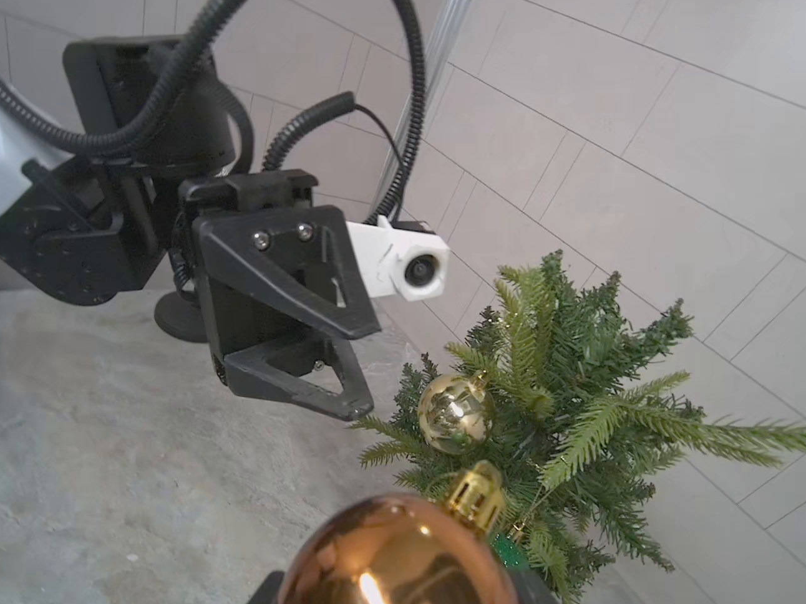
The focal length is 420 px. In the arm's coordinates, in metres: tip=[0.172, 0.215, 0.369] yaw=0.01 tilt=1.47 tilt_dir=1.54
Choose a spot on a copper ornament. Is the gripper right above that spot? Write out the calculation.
Copper ornament: pixel (394, 601)
Where the gripper would land: (399, 589)
Offset right in the picture ≈ -0.009 m
Offset up in the picture ≈ -0.015 m
Picture right, in the arm's axes = (cos(yaw), sin(yaw)) = (cos(0.01), sin(0.01)) = (1.000, 0.010)
Picture up, in the arm's axes = (-sin(yaw), cos(yaw)) = (-0.010, 1.000)
Move = offset right × picture right + offset up × picture up = -0.009 × (1.000, 0.010) + (-0.015) × (-0.010, 1.000) = (-0.009, -0.015) m
Goal = tip + move = (0.172, 0.215) + (-0.009, -0.015) = (0.163, 0.200) m
Distance to move = √((-0.009)² + (-0.015)²) = 0.017 m
Lined up (within 0.02 m)? 0.017 < 0.02, so yes
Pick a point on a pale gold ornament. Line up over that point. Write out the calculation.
Pale gold ornament: pixel (456, 414)
Where the gripper would land: (399, 589)
Offset right in the picture ≈ 0.074 m
Offset up in the picture ≈ 0.173 m
Picture right, in the arm's axes = (cos(yaw), sin(yaw)) = (cos(0.01), sin(0.01)) = (1.000, 0.010)
Picture up, in the arm's axes = (-sin(yaw), cos(yaw)) = (-0.010, 1.000)
Move = offset right × picture right + offset up × picture up = 0.074 × (1.000, 0.010) + 0.173 × (-0.010, 1.000) = (0.072, 0.174) m
Goal = tip + move = (0.172, 0.215) + (0.072, 0.174) = (0.244, 0.389) m
Distance to move = √(0.072² + 0.174²) = 0.188 m
Lined up already (within 0.02 m)? 0.188 ≥ 0.02, so no
